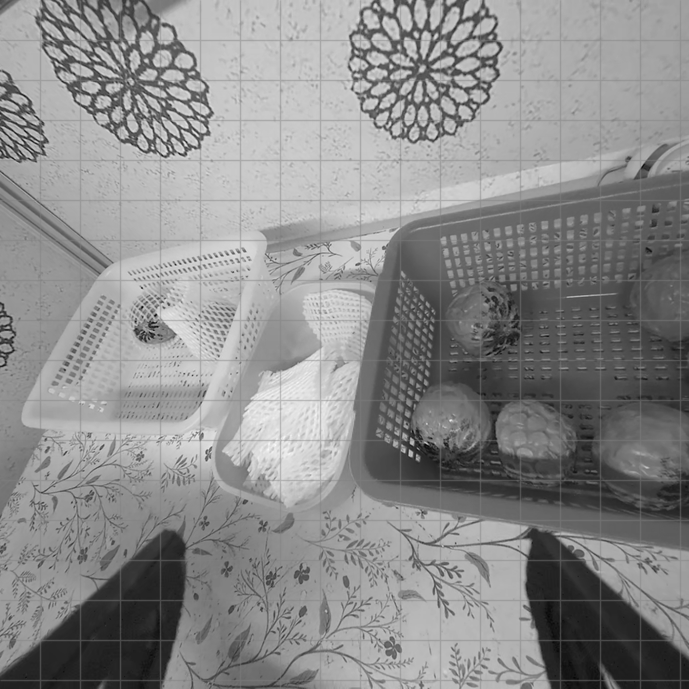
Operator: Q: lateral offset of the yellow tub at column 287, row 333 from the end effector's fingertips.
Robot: 9.4 cm to the left
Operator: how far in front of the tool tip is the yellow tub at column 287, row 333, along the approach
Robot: roughly 39.7 cm
